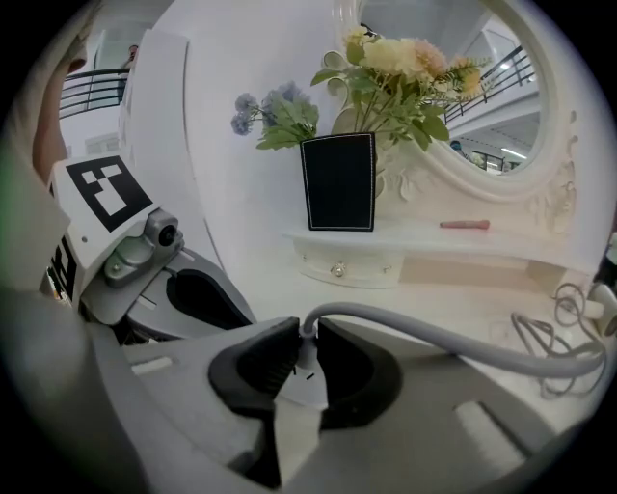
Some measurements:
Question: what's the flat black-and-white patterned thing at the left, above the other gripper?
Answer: a square fiducial marker

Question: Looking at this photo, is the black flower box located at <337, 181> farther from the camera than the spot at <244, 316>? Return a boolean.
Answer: True

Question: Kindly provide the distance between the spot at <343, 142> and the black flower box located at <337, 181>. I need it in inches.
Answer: About 1.8 inches.

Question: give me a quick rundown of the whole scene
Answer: Fisheye view of a white vanity table with an ornate framed mirror, artificial-looking flowers in a dark container and a thin pink item on the shelf. In the foreground a gripper holds the end of a grey cable that runs off to the right, where more cable lies loosely coiled. Another gripper with a black-and-white fiducial marker shows at the left, and there are railings in the background.

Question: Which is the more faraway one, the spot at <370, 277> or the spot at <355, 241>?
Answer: The spot at <370, 277>.

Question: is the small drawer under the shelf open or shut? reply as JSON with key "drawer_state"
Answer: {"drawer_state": "shut"}

